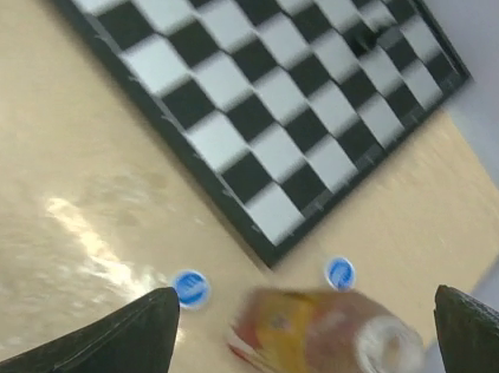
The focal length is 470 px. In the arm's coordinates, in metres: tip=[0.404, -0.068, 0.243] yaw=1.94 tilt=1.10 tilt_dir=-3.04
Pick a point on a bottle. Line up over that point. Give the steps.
Bottle: pixel (332, 342)
Going straight down, the gripper lands at: (172, 309)
Gap right in the image ~ 0.053 m
Gap up in the image ~ -0.019 m
Image right, in the arm's axes = (cos(yaw), sin(yaw)) = (cos(1.94), sin(1.94)) = (-0.361, 0.933)
Image up, in the arm's axes = (-sin(yaw), cos(yaw)) = (-0.933, -0.361)
Move = gap right * image right + gap up * image up = 0.053 * (-0.361, 0.933) + (-0.019) * (-0.933, -0.361) = (-0.001, 0.056) m
New position = tip + move = (0.404, -0.068) + (-0.001, 0.056) = (0.403, -0.012) m
Distance to move = sqrt((-0.001)**2 + 0.056**2) = 0.056 m
Lined up before the move (within 0.02 m)? 0.056 >= 0.02, so no
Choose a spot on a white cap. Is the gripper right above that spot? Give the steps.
White cap: pixel (388, 347)
Going straight down, the gripper lands at: (172, 309)
Gap right in the image ~ 0.072 m
Gap up in the image ~ -0.021 m
Image right, in the arm's axes = (cos(yaw), sin(yaw)) = (cos(1.94), sin(1.94)) = (-0.361, 0.933)
Image up, in the arm's axes = (-sin(yaw), cos(yaw)) = (-0.933, -0.361)
Move = gap right * image right + gap up * image up = 0.072 * (-0.361, 0.933) + (-0.021) * (-0.933, -0.361) = (-0.006, 0.075) m
New position = tip + move = (0.404, -0.068) + (-0.006, 0.075) = (0.398, 0.007) m
Distance to move = sqrt((-0.006)**2 + 0.075**2) = 0.075 m
Lined up (within 0.02 m)? 0.075 >= 0.02, so no
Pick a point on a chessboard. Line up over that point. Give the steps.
Chessboard: pixel (283, 70)
Going straight down, the gripper lands at: (172, 309)
Gap right in the image ~ 0.076 m
Gap up in the image ~ 0.199 m
Image right, in the arm's axes = (cos(yaw), sin(yaw)) = (cos(1.94), sin(1.94)) = (-0.361, 0.933)
Image up, in the arm's axes = (-sin(yaw), cos(yaw)) = (-0.933, -0.361)
Move = gap right * image right + gap up * image up = 0.076 * (-0.361, 0.933) + 0.199 * (-0.933, -0.361) = (-0.213, -0.001) m
New position = tip + move = (0.404, -0.068) + (-0.213, -0.001) = (0.191, -0.069) m
Distance to move = sqrt((-0.213)**2 + (-0.001)**2) = 0.213 m
Lined up before the move (within 0.02 m)? 0.213 >= 0.02, so no
